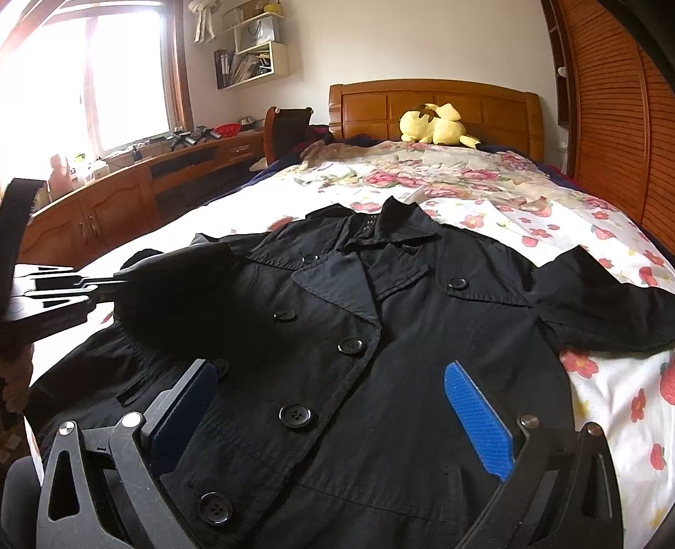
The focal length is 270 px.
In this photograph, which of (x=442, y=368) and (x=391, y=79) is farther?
(x=391, y=79)

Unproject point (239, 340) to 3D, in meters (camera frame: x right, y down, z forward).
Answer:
(-0.097, 0.065, 0.253)

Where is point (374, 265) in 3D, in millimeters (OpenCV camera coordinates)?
(50, -13, 367)

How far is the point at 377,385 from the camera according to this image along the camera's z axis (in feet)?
0.66

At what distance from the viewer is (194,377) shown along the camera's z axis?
0.09 m

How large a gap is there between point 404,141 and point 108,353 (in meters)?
1.56

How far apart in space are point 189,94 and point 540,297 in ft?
7.24

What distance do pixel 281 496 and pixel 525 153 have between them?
6.182 feet

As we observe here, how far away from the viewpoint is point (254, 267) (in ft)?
1.27

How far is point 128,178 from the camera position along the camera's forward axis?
2.930 feet

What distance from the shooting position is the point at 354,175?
36.84 inches

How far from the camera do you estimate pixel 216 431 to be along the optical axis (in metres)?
0.16

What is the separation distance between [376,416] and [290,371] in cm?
8.3

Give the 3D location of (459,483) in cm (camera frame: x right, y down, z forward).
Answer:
(7.5, 12.4, 11.5)

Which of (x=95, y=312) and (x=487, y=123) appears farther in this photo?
(x=487, y=123)

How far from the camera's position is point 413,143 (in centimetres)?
133.9

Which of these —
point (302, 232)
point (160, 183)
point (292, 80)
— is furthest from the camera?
point (292, 80)

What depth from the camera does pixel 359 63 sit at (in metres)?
1.47

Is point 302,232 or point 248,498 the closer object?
point 248,498

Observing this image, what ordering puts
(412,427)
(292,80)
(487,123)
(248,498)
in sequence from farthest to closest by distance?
(292,80) → (487,123) → (412,427) → (248,498)

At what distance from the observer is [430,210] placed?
58.2 centimetres

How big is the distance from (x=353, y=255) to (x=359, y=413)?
25.3 centimetres

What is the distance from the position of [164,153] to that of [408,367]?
176.3 centimetres
